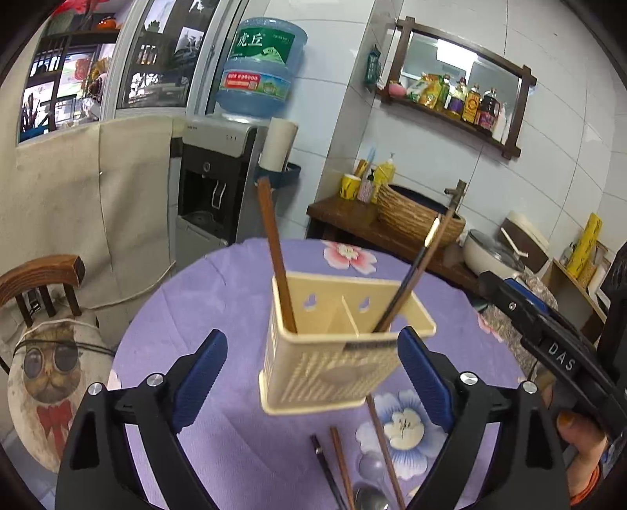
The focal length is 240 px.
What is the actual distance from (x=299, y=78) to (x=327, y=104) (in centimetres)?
16.9

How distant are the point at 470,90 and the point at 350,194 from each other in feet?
2.69

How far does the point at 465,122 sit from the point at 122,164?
4.526 ft

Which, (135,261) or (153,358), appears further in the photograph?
(135,261)

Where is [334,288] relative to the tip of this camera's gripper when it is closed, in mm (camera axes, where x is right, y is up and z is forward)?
(21, 11, 96)

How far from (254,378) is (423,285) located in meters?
0.48

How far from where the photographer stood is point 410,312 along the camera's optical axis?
0.23m

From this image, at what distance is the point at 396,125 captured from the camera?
100.2 cm

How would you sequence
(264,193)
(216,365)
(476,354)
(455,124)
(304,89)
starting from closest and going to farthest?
(216,365), (264,193), (476,354), (304,89), (455,124)

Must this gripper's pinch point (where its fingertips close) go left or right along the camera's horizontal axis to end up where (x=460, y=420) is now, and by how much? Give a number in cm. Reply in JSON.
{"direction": "right", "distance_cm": 4.5}

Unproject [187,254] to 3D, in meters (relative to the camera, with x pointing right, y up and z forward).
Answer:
(-0.537, 0.042, 0.931)

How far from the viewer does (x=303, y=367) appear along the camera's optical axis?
0.579 ft

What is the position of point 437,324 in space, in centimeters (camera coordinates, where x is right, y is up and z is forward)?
(26.2, -12.7, 45.0)

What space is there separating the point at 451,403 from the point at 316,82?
978mm

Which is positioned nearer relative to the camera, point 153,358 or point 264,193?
point 264,193

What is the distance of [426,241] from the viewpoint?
0.23 metres

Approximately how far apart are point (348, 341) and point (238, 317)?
0.22m

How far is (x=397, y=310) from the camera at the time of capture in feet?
0.77

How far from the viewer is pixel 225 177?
712mm

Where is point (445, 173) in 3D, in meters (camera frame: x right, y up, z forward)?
(0.654, 0.449, 0.995)

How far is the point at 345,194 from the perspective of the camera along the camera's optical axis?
1.08 metres

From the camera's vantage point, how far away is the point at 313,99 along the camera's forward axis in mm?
752

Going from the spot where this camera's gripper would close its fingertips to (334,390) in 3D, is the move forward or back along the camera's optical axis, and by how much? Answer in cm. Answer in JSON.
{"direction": "forward", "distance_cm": 9.3}

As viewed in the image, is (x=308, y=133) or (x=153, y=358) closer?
(x=153, y=358)

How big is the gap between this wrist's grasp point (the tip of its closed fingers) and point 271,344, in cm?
8.6

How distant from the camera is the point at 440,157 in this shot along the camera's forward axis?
97.7 cm

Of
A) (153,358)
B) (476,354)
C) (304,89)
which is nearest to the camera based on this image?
(153,358)
